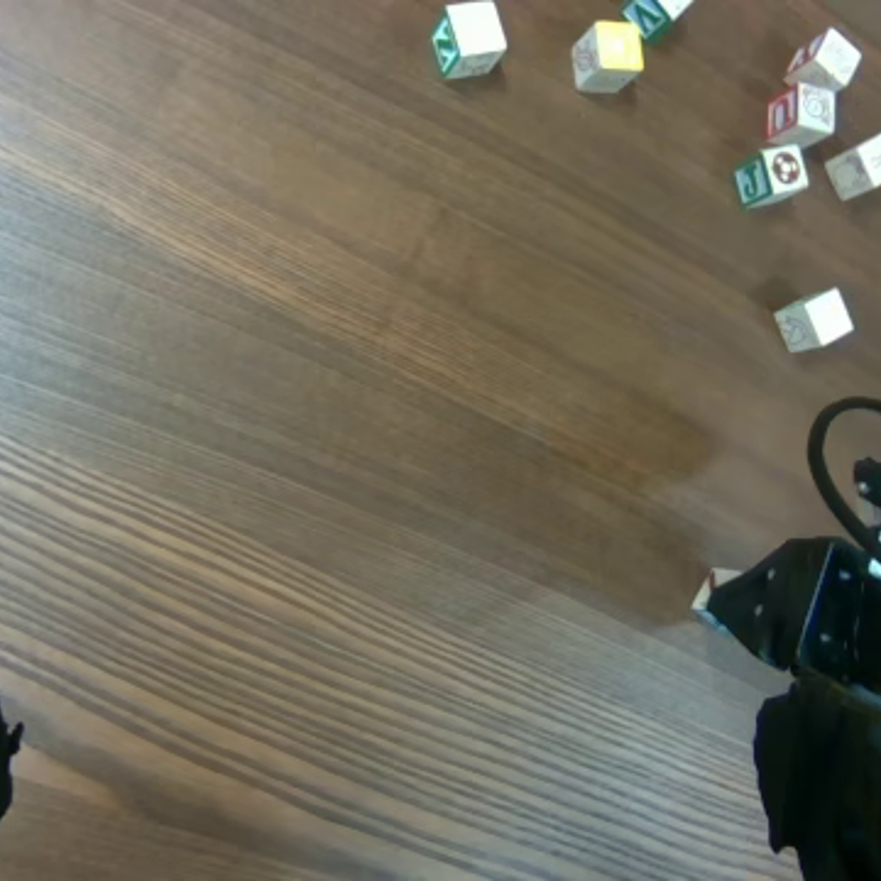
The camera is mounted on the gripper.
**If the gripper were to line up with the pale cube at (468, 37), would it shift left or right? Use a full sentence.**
To bring the tool in line with the pale cube at (468, 37), nudge it right.

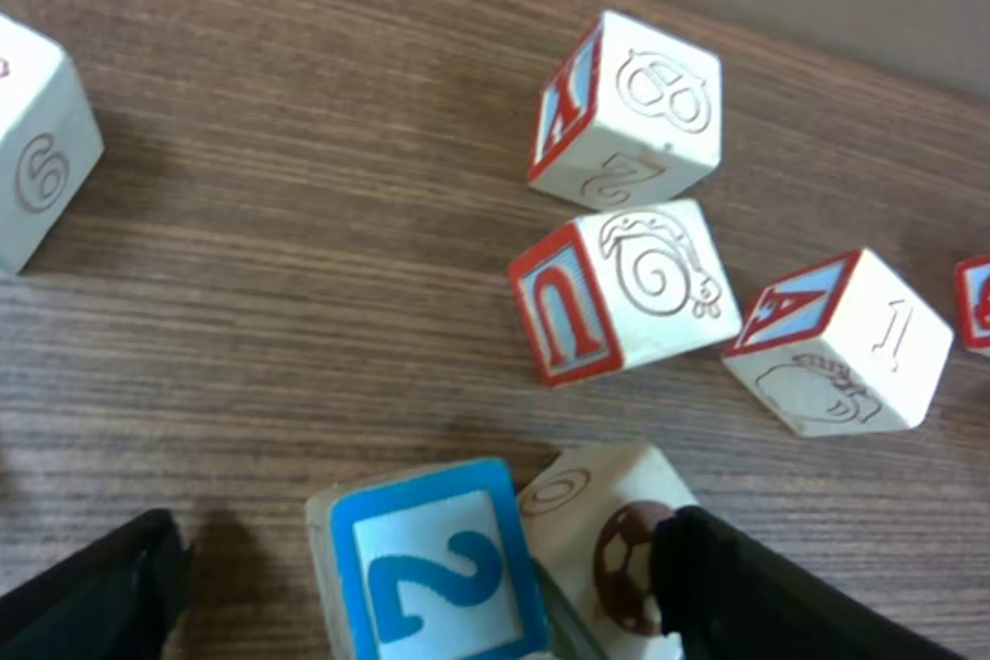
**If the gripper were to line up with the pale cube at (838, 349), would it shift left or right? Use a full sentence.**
To bring the tool in line with the pale cube at (838, 349), nudge it right.

